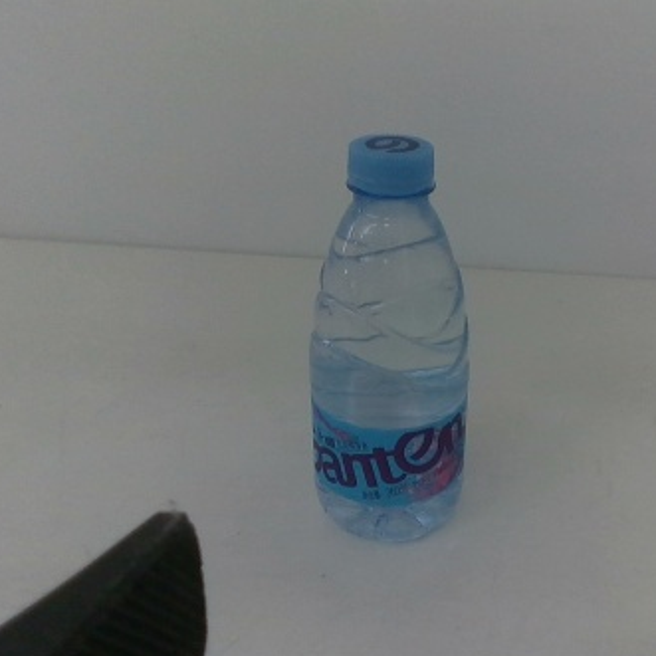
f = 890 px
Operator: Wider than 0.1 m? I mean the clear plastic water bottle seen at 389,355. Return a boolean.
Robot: False
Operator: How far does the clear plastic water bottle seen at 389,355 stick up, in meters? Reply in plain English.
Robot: It's 0.166 m tall.
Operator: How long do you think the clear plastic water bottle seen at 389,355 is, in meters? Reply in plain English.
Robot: Approximately 0.165 m.
